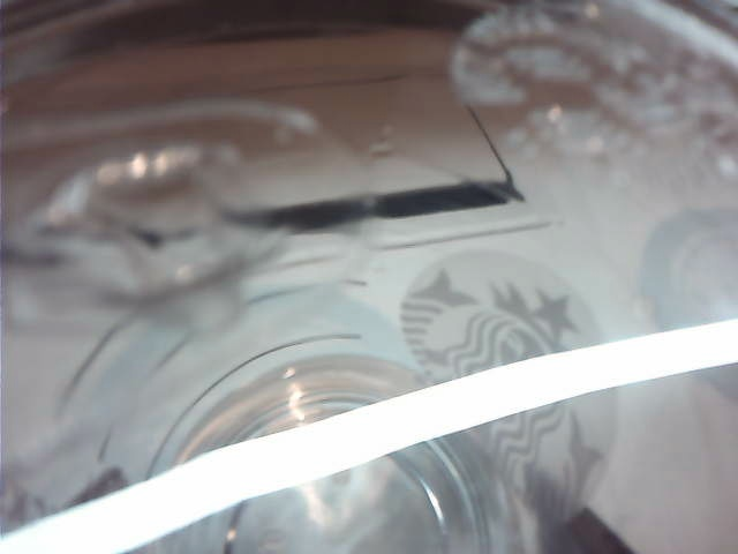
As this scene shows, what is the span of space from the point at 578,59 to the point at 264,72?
0.578 feet

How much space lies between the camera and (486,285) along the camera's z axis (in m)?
0.19

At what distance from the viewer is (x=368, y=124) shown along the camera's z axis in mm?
250

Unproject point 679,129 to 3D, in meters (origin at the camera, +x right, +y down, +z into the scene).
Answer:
(0.151, -0.075, 0.264)

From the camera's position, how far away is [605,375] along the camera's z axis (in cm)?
17.3

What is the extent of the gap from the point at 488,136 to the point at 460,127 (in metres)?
0.01

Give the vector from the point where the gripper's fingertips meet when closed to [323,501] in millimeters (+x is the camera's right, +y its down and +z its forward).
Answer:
(-6, 22, 47)

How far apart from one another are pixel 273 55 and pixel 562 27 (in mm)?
178

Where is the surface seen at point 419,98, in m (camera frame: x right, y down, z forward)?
(0.020, -0.091, 0.266)

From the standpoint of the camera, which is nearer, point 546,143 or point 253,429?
point 253,429

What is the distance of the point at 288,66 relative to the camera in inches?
10.83

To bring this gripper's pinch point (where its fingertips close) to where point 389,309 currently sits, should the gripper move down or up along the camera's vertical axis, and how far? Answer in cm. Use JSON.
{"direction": "up", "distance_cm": 2.7}

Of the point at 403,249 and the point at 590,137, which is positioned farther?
the point at 590,137

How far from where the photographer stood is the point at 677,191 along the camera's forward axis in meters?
0.23

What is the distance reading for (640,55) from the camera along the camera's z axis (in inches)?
12.14

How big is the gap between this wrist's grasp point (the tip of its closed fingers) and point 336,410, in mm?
64

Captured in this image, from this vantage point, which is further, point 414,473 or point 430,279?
point 430,279

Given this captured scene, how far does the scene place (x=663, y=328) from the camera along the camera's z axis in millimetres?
188

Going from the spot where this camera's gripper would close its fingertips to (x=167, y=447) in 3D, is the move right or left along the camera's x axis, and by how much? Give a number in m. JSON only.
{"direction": "left", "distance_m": 0.051}

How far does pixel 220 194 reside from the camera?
21.4 cm

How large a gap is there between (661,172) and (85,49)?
0.29 metres

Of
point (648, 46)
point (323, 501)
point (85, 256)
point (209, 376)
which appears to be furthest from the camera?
point (648, 46)

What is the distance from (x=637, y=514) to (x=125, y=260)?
0.18 metres

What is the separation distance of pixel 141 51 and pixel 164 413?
207mm

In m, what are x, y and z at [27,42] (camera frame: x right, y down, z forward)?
(-0.179, -0.120, 0.265)

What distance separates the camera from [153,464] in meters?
0.15

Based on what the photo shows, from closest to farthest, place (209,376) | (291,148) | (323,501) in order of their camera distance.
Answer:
1. (323,501)
2. (209,376)
3. (291,148)
